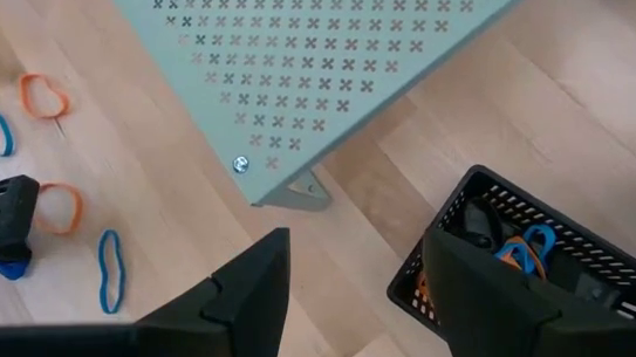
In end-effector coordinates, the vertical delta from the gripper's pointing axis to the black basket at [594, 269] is 10 centimetres down.
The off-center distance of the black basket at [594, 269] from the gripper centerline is 19 centimetres to the right.
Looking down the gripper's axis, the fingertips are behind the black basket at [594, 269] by 14 centimetres.
